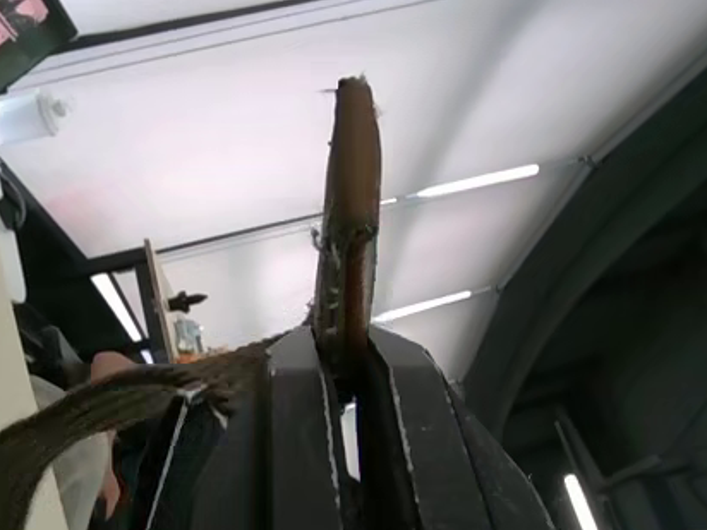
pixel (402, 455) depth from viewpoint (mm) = 67
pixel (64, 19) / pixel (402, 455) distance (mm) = 881
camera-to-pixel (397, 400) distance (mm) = 74
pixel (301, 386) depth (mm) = 76
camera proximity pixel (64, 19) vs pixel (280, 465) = pixel (280, 465)
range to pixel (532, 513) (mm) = 65
